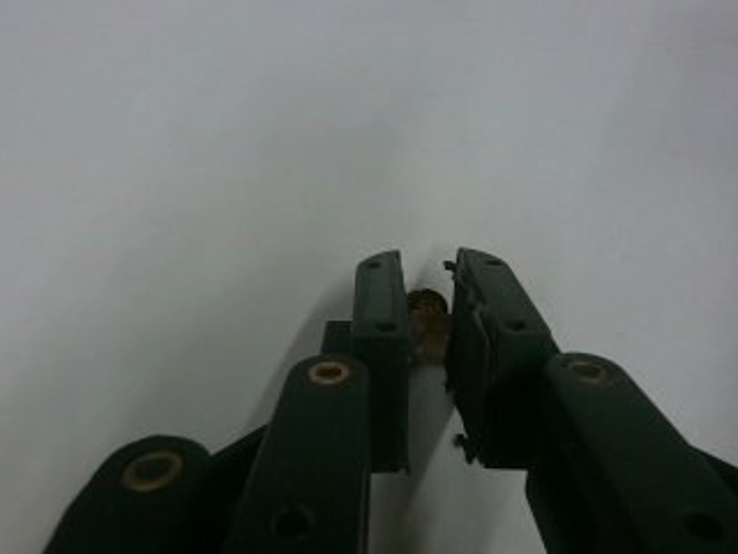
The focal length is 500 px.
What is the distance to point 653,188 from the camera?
0.424 feet

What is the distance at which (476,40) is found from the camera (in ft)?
0.478

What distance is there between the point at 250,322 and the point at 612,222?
93 mm

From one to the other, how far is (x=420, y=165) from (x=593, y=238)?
1.87 inches

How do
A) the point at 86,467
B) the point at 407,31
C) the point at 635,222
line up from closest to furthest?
1. the point at 86,467
2. the point at 635,222
3. the point at 407,31

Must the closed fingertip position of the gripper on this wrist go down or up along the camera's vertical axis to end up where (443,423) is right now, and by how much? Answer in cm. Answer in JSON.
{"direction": "down", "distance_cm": 2.4}

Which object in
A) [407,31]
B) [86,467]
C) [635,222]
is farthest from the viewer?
[407,31]

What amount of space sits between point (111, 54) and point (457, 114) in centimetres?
9.8

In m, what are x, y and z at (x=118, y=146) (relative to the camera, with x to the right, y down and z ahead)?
(-0.065, -0.034, 0.130)

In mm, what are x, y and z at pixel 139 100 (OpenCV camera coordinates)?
(-62, -47, 135)

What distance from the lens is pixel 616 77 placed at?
142 millimetres

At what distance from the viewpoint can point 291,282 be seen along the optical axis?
0.118 meters

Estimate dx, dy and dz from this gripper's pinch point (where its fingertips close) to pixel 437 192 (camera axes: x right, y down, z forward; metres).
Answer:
(0.005, -0.029, 0.014)

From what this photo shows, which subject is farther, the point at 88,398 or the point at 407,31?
the point at 407,31

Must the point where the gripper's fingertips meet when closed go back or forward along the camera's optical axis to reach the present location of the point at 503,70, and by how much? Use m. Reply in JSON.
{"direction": "forward", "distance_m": 0.029}

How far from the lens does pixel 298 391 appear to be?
0.066 metres

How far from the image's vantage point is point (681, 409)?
10.9 centimetres

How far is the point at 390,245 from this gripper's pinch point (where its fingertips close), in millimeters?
19

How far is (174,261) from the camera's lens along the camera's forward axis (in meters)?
0.119

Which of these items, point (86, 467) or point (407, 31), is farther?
point (407, 31)

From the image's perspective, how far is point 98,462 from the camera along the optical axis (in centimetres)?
10.3

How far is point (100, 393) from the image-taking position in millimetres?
108

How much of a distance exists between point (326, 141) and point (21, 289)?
3.15 inches

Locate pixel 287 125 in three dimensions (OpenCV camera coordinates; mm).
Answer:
(-22, -40, 134)

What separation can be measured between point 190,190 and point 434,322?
0.235ft

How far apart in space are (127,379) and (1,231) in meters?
0.050

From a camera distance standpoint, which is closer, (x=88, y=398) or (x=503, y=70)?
(x=88, y=398)
